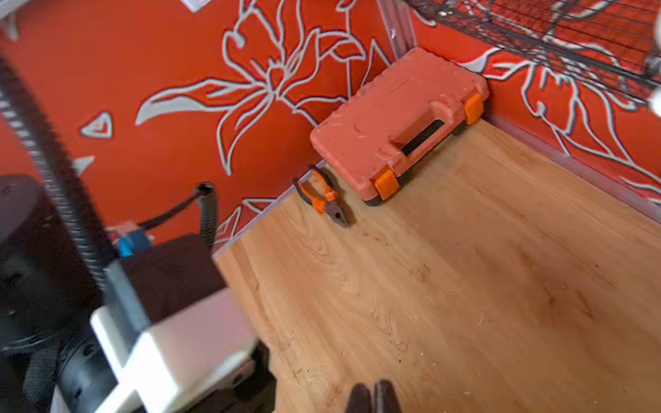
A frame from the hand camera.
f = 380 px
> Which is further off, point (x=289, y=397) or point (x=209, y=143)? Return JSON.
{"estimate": "point (x=209, y=143)"}
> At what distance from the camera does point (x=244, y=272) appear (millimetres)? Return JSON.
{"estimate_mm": 659}
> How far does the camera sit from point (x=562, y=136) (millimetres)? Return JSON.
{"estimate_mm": 509}
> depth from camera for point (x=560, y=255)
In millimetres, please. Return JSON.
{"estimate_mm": 443}
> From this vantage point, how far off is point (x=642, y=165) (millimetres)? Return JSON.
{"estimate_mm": 420}
